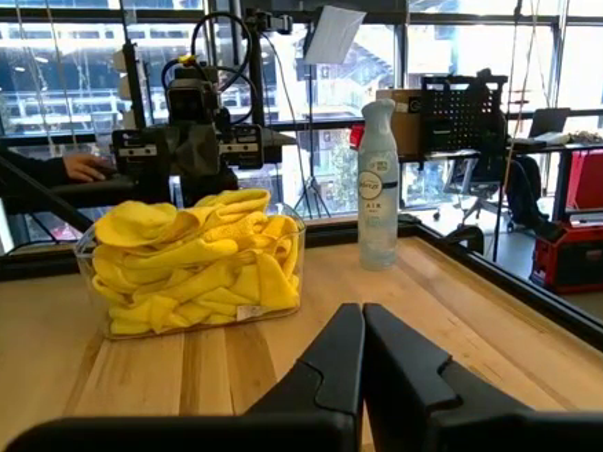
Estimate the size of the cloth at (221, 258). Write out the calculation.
Physical size: about 22.7 cm
Edges: (95, 272), (298, 250)
Apparent size = sqrt((298 - 95)^2 + (272 - 250)^2) = 204 px
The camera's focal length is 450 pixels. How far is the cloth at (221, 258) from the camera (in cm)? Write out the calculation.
Distance from the camera = focal length * physical size / apparent size = 450 * 22.7 / 204 = 50.1 cm
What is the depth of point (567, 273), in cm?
251.0
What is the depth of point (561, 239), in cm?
242.9
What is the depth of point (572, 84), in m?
4.289
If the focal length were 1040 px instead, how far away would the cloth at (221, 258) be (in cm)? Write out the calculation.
Distance from the camera = focal length * physical size / apparent size = 1040 * 22.7 / 204 = 115.7 cm
